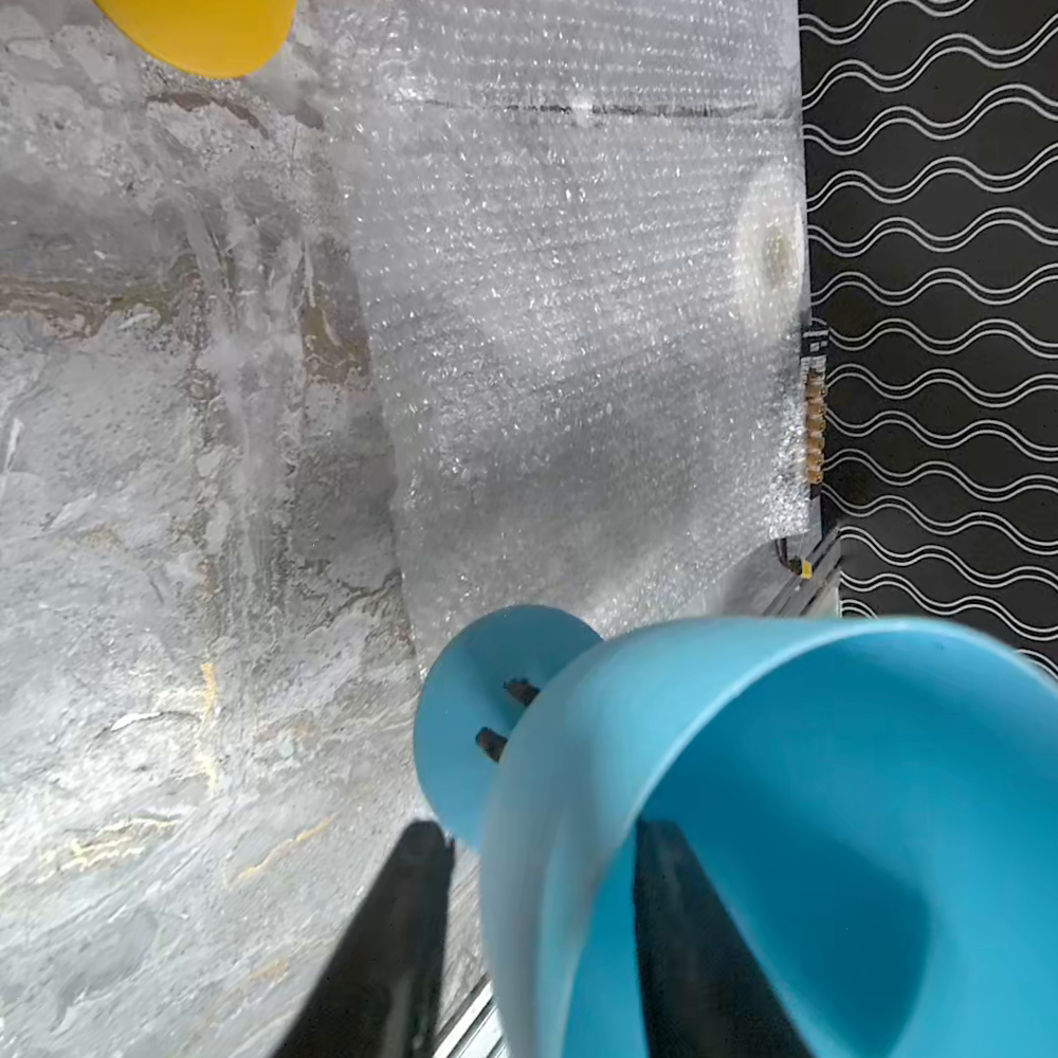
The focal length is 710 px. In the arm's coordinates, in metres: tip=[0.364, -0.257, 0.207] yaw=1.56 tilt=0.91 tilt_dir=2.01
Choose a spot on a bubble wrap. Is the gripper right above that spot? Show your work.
Bubble wrap: at (573, 162)
Going straight down, the gripper lands at: (82, 596)
Gap right in the image ≈ 0.228 m
Gap up in the image ≈ 0.166 m
Image right, in the arm's axes = (cos(yaw), sin(yaw)) = (cos(1.56), sin(1.56)) = (0.011, 1.000)
Image up, in the arm's axes = (-sin(yaw), cos(yaw)) = (-1.000, 0.011)
Move = gap right * image right + gap up * image up = 0.228 * (0.011, 1.000) + 0.166 * (-1.000, 0.011) = (-0.163, 0.230) m
New position = tip + move = (0.364, -0.257) + (-0.163, 0.230) = (0.201, -0.027) m
Distance to move = sqrt((-0.163)^2 + 0.230^2) = 0.282 m
Lined up (within 0.02 m)? 0.282 >= 0.02, so no
